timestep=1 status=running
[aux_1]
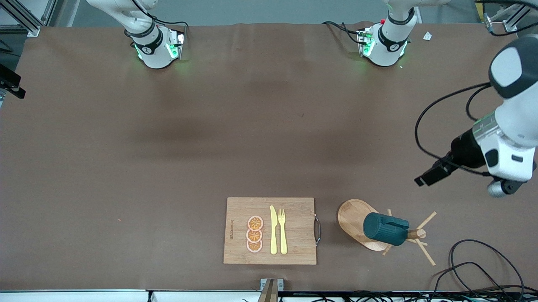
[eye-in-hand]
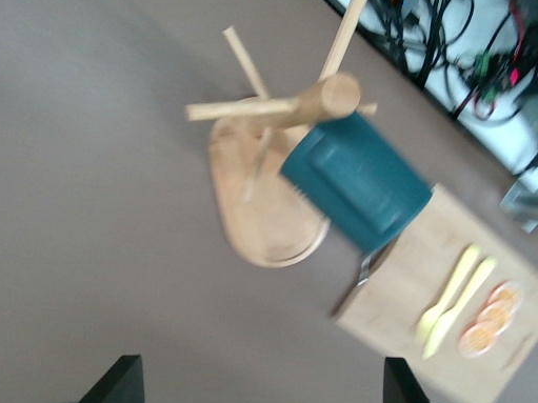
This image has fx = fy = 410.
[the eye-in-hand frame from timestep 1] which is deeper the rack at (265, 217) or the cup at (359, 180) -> rack
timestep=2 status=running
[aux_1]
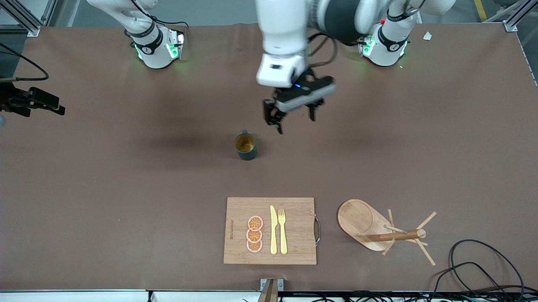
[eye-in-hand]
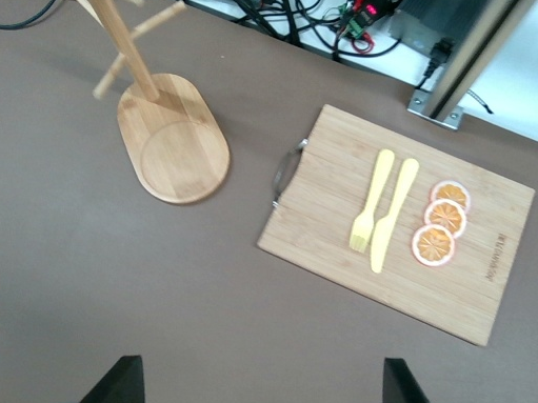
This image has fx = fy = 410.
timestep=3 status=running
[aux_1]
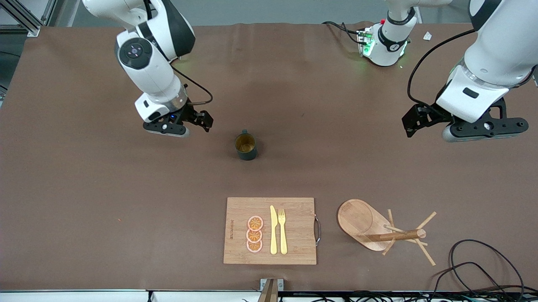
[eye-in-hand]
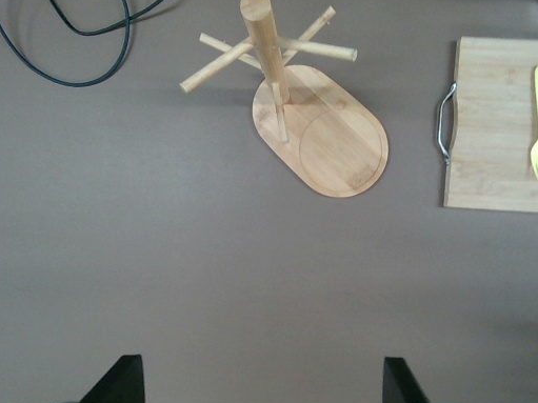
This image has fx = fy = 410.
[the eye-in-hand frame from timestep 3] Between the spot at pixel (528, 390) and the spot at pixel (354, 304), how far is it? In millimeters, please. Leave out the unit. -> 293
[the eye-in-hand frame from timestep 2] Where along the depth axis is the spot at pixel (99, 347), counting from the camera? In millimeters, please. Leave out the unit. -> 537
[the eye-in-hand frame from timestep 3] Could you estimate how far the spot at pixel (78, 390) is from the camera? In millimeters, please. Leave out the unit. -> 646
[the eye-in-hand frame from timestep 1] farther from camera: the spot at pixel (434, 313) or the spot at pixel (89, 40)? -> spot at pixel (434, 313)
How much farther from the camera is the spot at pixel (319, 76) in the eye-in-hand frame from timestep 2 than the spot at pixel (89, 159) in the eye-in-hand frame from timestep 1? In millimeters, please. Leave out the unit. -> 170
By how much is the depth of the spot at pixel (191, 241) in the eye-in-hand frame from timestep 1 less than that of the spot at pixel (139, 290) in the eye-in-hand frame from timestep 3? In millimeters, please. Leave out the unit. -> 116
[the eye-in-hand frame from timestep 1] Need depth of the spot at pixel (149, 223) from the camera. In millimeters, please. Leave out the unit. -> 506
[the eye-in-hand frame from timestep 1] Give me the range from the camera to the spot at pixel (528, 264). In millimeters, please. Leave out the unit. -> 617
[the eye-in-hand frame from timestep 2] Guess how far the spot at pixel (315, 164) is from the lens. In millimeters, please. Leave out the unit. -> 590
